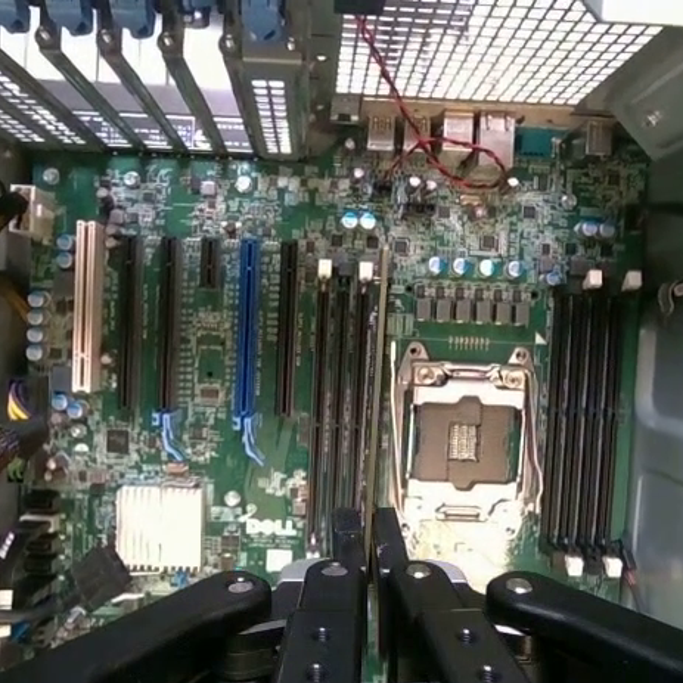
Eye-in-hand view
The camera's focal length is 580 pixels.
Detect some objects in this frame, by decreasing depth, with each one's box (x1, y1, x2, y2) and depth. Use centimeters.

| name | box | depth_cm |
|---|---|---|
| green motherboard | [25, 128, 646, 617] | 30.5 |
| multicolored cable bundle | [7, 381, 32, 420] | 26.9 |
| red wire | [356, 16, 507, 189] | 26.0 |

